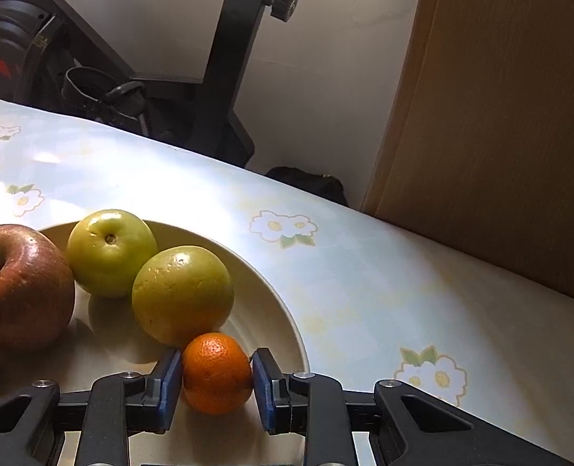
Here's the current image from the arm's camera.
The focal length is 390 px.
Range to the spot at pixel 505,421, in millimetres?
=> Estimated at 184 millimetres.
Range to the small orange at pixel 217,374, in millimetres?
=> Estimated at 127 millimetres.
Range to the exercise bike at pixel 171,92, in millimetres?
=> Estimated at 687 millimetres.
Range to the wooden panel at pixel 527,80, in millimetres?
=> Estimated at 219 millimetres.
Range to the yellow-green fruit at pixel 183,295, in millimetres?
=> Estimated at 162 millimetres.
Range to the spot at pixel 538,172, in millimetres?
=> Estimated at 253 millimetres.
